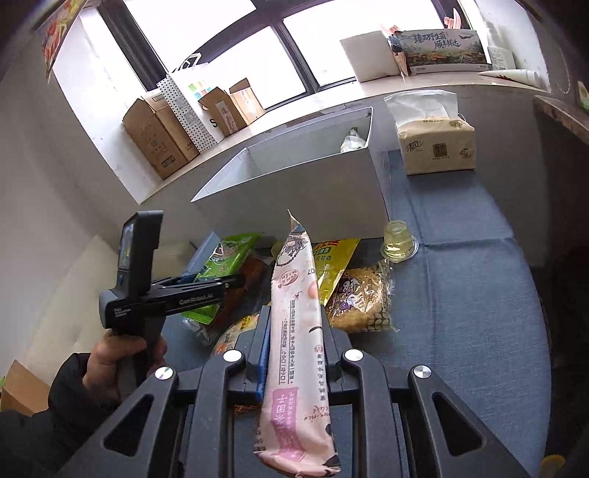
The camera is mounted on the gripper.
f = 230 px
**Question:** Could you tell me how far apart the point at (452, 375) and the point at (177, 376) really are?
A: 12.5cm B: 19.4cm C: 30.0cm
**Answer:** B

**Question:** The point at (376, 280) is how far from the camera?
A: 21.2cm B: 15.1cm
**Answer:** A

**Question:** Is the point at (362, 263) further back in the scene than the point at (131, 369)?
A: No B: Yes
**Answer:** B

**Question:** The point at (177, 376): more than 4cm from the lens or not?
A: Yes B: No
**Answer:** A

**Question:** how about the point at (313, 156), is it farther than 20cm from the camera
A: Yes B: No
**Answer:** A

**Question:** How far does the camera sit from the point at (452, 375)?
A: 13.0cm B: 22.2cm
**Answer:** A

